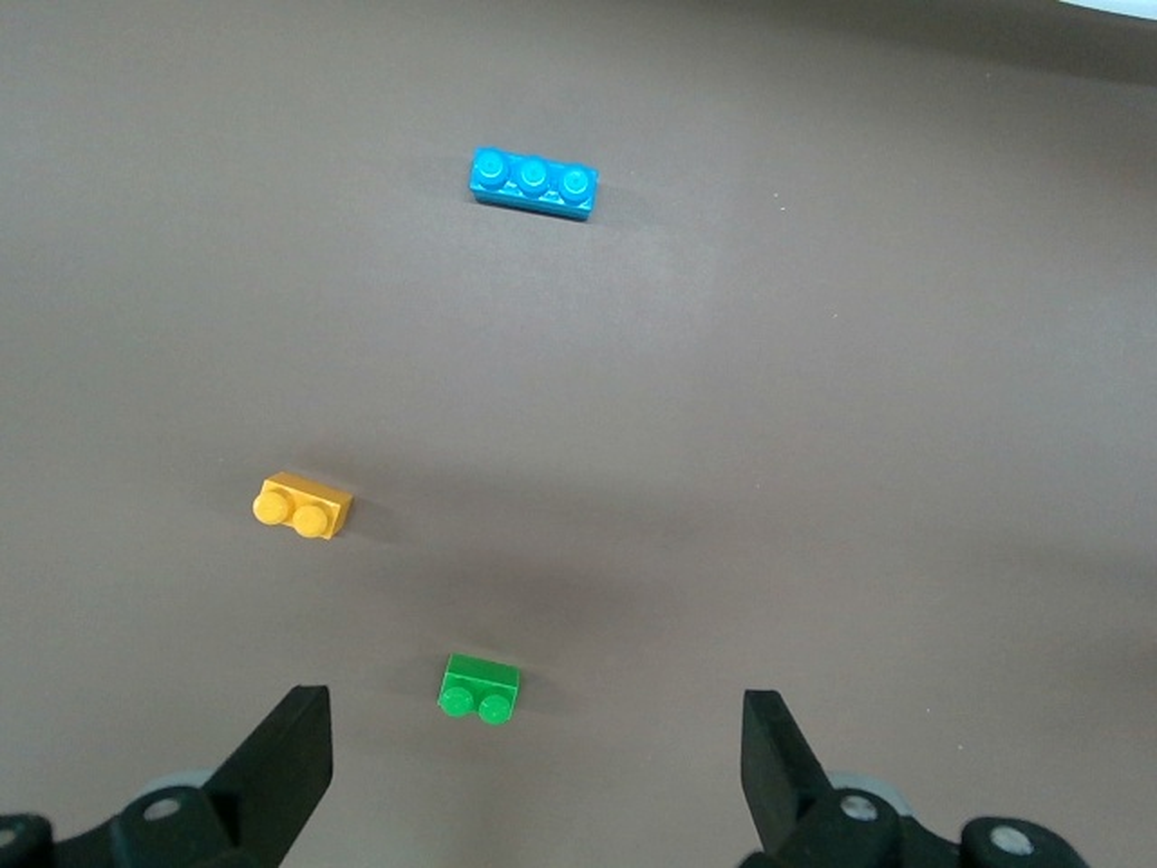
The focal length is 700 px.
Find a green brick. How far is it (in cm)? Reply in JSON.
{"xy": [476, 686], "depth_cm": 58.5}
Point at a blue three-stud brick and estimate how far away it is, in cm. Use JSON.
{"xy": [508, 179], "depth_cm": 52.8}
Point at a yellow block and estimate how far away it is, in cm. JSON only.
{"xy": [295, 501], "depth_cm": 55.1}
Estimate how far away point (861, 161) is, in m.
0.586
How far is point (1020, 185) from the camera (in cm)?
59.9
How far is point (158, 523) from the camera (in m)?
0.585
